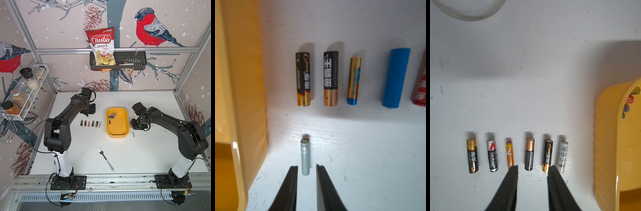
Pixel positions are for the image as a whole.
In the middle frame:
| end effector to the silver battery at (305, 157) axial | 3.6 centimetres |
